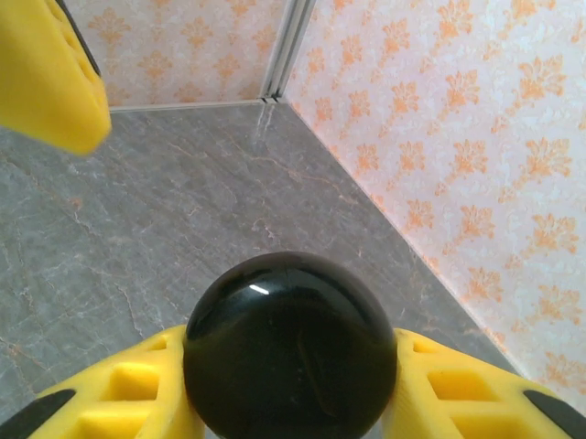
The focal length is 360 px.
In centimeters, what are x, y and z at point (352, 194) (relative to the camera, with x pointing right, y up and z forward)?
(9.6, 3.9, 62.4)

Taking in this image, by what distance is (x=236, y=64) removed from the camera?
721 mm

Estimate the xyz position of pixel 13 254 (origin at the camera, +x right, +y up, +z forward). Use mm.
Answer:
(-295, -40, 368)

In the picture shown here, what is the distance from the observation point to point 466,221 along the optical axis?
530 millimetres

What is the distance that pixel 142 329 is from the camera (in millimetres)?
363

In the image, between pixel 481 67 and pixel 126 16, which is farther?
pixel 126 16

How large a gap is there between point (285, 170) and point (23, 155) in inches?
14.31

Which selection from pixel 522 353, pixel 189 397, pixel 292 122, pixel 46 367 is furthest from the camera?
pixel 292 122

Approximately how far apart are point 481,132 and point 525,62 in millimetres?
95

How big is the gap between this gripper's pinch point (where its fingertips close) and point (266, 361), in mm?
21

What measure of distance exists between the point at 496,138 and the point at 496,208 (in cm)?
9.6

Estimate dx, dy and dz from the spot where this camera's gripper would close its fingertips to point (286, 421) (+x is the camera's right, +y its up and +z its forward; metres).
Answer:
(-0.003, -0.008, -0.019)

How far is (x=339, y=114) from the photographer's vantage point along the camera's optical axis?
2.249 feet

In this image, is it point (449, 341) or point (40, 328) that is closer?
point (40, 328)

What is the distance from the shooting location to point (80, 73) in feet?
0.424

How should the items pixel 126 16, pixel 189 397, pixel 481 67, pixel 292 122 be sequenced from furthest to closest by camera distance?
1. pixel 292 122
2. pixel 126 16
3. pixel 481 67
4. pixel 189 397

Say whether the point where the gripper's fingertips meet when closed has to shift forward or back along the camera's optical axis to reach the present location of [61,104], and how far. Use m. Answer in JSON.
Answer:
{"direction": "forward", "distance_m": 0.029}

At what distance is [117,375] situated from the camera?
0.226 ft

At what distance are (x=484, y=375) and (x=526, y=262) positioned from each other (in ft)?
1.614

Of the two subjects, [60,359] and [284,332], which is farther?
[60,359]

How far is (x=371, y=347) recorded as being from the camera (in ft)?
0.254

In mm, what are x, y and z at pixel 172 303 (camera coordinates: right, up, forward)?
(-136, -95, 391)

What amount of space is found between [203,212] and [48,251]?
18.2 cm

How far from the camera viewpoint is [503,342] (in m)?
0.522

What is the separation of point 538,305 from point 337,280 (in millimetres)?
519

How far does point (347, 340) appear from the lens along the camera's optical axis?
74 millimetres

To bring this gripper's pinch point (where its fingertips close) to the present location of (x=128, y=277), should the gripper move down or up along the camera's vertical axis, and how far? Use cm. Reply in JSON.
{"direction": "down", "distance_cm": 3.2}
